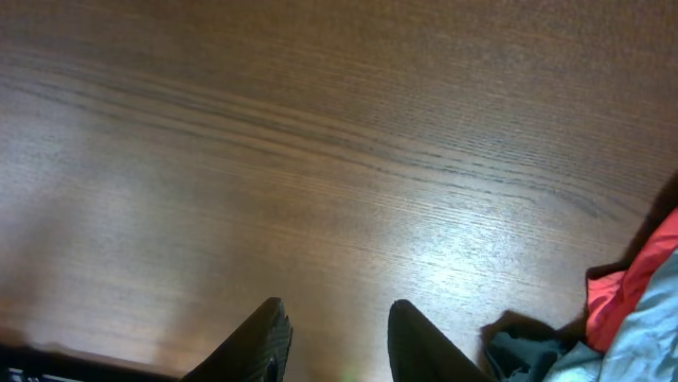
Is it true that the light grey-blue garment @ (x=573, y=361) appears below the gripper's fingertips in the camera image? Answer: Yes.
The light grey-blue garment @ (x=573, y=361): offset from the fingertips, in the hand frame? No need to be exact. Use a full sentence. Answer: Relative to the gripper's fingertips, the light grey-blue garment @ (x=573, y=361) is positioned 8 in to the right, 7 in down and 5 in forward.
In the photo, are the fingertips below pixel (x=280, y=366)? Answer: No.
